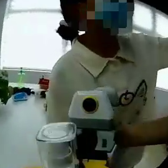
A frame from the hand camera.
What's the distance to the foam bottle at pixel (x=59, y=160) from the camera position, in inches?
~3.2 in.
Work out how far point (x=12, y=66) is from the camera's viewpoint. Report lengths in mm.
~2243 mm.
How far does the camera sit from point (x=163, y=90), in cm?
~269.8 cm.
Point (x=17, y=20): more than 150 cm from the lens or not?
Yes.
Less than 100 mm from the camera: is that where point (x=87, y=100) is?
No.
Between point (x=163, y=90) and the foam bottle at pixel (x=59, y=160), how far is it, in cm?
~323.0 cm.
